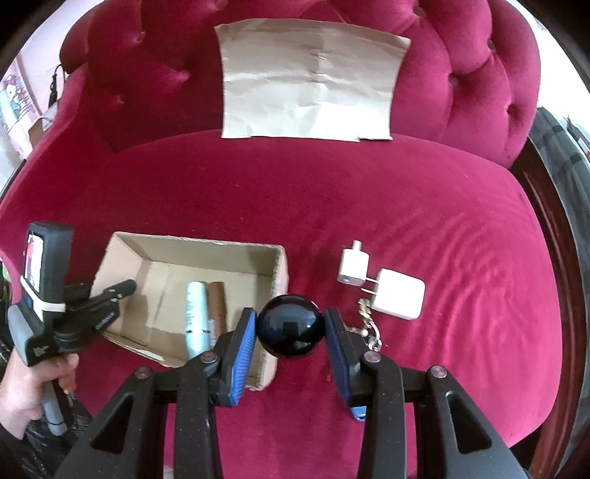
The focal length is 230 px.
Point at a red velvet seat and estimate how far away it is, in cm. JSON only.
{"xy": [134, 153], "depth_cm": 38.7}
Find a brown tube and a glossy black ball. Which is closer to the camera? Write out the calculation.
Brown tube: pixel (216, 290), depth ≈ 22.9 cm
Glossy black ball: pixel (290, 325), depth ≈ 10.3 cm
Compare the depths: 10.3 < 22.9
Closer to the camera: glossy black ball
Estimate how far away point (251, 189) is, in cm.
30.4
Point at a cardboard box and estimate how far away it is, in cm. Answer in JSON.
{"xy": [162, 265], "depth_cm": 25.8}
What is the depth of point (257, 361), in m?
0.205
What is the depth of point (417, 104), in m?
0.311
